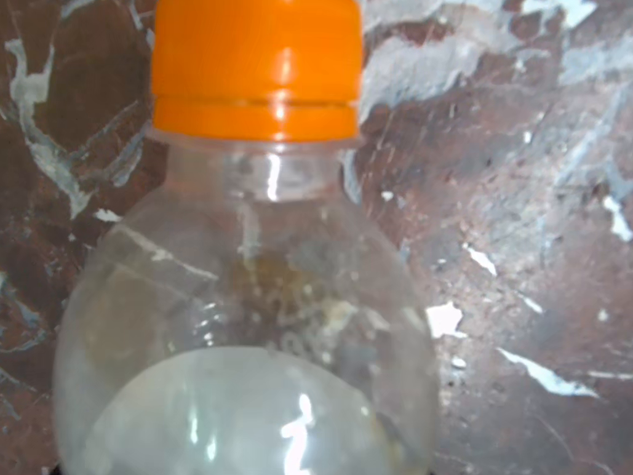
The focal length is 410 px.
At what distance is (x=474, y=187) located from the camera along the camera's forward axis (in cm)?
9.8

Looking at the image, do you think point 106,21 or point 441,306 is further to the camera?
point 441,306

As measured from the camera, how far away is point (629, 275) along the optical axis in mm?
104

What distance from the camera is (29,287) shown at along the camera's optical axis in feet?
0.344

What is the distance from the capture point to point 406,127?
0.308 ft

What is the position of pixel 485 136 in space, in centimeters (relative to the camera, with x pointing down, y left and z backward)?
(-2.1, -3.5, -9.5)

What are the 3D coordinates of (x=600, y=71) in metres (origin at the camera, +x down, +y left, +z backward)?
(-0.031, -0.055, -0.092)

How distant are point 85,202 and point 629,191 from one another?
12.3cm

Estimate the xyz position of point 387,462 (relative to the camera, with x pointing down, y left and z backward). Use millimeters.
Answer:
(31, -10, -67)

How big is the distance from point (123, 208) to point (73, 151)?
0.73 inches

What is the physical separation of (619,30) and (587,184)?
2.8cm

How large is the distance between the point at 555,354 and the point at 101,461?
0.100 metres

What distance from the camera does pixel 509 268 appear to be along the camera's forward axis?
104mm

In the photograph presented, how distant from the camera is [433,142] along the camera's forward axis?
9.5cm

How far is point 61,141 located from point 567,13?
113mm

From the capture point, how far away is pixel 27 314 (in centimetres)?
10.7

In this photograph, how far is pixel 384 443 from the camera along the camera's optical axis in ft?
0.220

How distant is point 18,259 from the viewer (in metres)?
0.102
